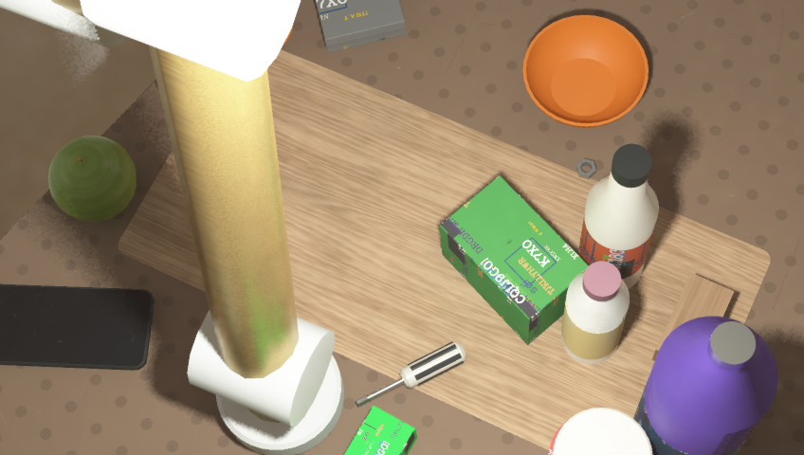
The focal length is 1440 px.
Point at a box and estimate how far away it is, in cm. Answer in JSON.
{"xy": [511, 258], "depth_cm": 124.4}
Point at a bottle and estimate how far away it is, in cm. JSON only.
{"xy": [621, 215], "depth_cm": 115.6}
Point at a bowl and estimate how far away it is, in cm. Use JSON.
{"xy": [585, 71], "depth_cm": 138.7}
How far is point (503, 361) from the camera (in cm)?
129.0
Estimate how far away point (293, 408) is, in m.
1.14
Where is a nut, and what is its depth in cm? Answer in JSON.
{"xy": [588, 164], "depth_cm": 135.0}
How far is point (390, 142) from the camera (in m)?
1.38
